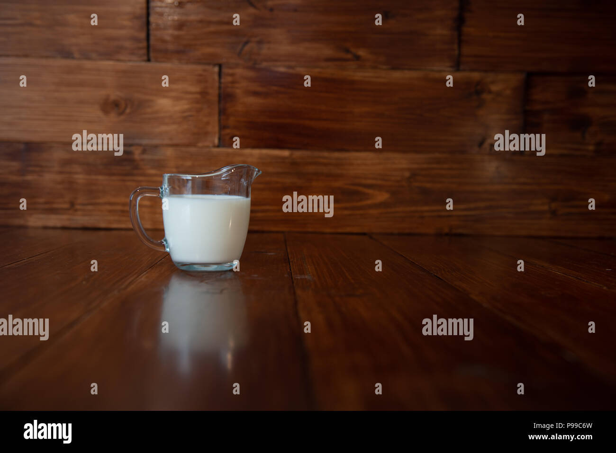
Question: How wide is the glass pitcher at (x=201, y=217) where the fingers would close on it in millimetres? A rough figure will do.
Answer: 118

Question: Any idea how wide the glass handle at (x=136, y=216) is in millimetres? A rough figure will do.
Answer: 35

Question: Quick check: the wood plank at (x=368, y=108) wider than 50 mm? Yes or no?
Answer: Yes.

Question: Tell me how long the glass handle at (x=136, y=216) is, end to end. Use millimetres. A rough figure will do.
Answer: 58

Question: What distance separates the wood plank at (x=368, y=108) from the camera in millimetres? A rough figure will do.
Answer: 965

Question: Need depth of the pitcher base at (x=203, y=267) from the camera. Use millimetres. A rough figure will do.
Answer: 636

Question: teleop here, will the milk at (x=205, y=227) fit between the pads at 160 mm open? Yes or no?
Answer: Yes.

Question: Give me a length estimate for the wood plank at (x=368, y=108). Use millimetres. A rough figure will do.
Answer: 393

